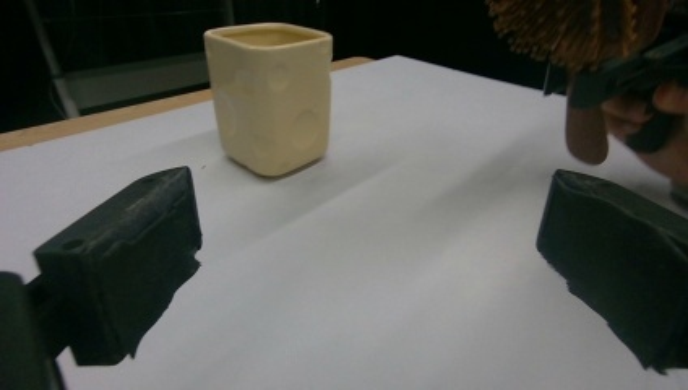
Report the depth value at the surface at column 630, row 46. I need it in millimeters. 165
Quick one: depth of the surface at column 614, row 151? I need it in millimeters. 385
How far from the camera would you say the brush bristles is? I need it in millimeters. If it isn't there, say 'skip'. 171
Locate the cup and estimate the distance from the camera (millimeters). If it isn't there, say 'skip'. column 270, row 96, 260 mm
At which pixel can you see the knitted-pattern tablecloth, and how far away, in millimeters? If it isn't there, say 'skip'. skip
